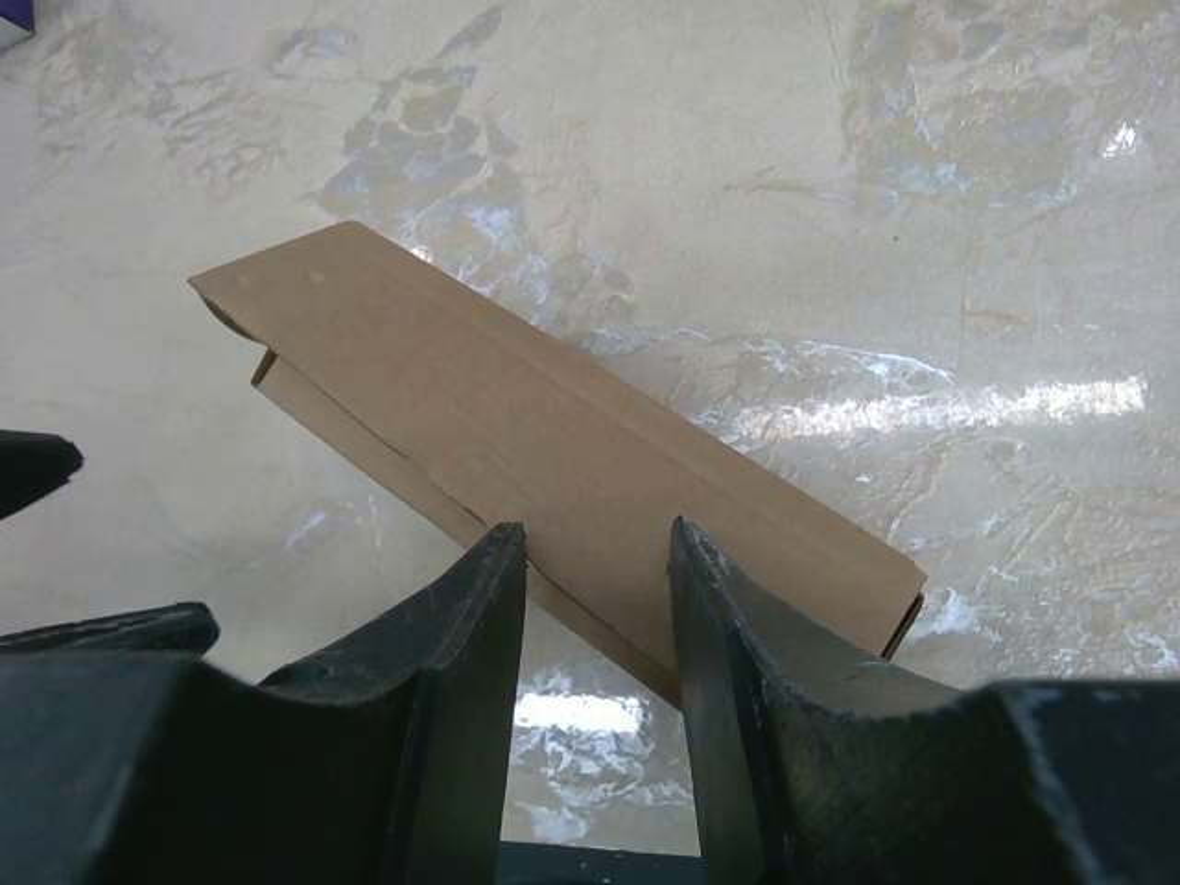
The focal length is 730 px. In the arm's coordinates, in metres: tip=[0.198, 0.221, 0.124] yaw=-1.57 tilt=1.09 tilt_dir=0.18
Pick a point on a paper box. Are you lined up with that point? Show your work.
Paper box: pixel (535, 443)
Where the gripper would land if lowered straight down: (599, 541)
Gap right in the image ~ -0.016 m
Gap up in the image ~ 0.022 m
Image right, in the arm's axes = (cos(yaw), sin(yaw)) = (cos(-1.57), sin(-1.57)) = (0.001, -1.000)
Image up, in the arm's axes = (-sin(yaw), cos(yaw)) = (1.000, 0.001)
Move = gap right * image right + gap up * image up = -0.016 * (0.001, -1.000) + 0.022 * (1.000, 0.001) = (0.022, 0.016) m
New position = tip + move = (0.198, 0.221) + (0.022, 0.016) = (0.220, 0.237) m
Distance to move = sqrt(0.022**2 + 0.016**2) = 0.027 m
Lined up (within 0.02 m)? 0.027 >= 0.02, so no
